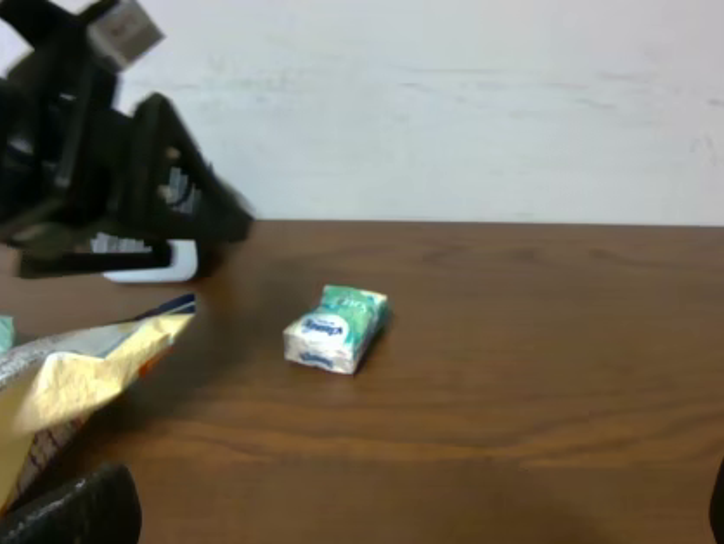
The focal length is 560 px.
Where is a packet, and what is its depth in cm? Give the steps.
Location: (336, 326)
Edges: (299, 318), (375, 337)
Apparent size = sqrt((375 - 299)^2 + (337 - 318)^2) = 78 px
Physical size: about 5.2 cm
Distance = focal length * physical size / apparent size = 560 * 5.2 / 78 = 37.3 cm
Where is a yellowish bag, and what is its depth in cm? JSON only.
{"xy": [25, 408], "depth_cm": 25.8}
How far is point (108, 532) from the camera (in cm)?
8.1
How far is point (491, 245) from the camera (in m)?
0.55
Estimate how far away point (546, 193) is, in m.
0.58
